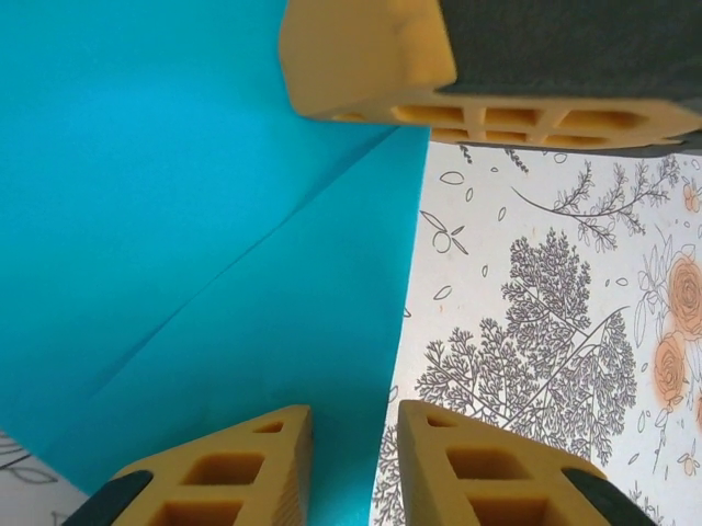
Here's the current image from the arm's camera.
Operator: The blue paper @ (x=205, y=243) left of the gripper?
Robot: Yes
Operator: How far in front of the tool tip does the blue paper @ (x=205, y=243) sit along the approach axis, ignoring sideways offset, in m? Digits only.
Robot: 0.007
